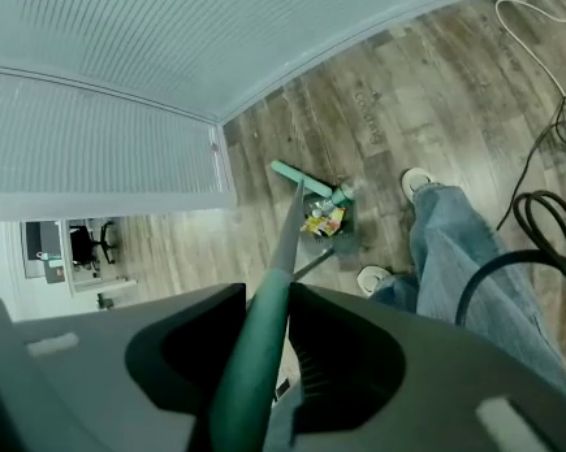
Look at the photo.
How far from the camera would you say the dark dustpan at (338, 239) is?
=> Somewhere near 729 mm.
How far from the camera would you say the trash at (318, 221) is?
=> Somewhere near 728 mm.
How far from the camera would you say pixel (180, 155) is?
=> Somewhere near 743 mm.
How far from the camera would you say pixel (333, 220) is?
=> Somewhere near 701 mm.
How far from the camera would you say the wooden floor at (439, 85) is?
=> Somewhere near 453 mm.
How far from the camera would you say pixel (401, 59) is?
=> Somewhere near 489 mm.
